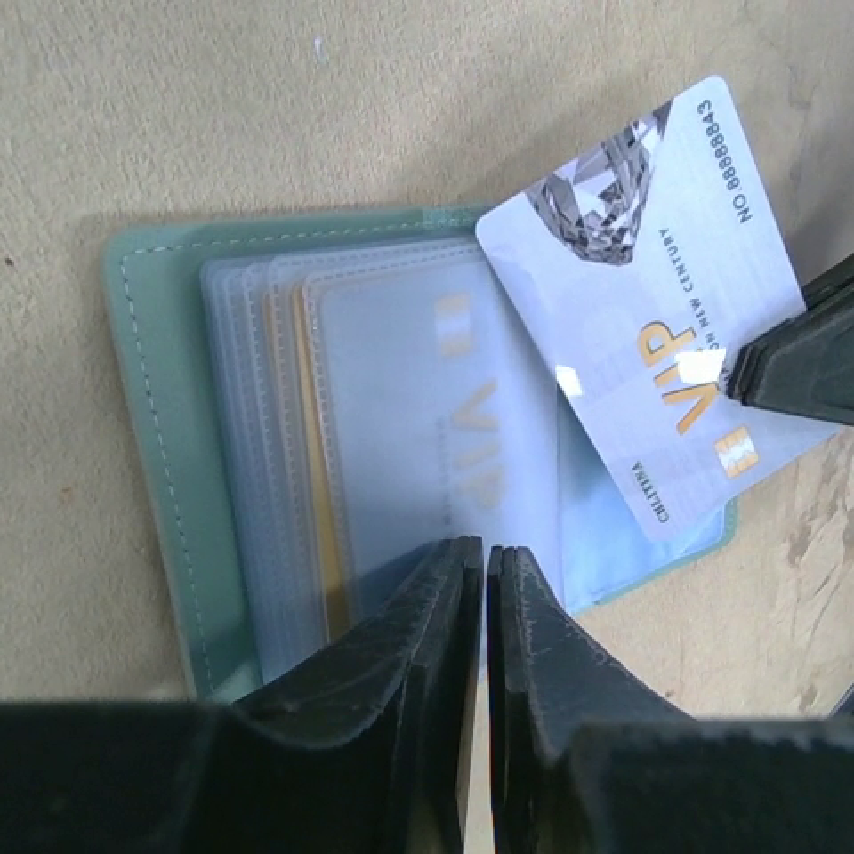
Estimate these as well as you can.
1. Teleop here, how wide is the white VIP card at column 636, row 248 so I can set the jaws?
The real width of the white VIP card at column 636, row 248 is roughly 54 millimetres.
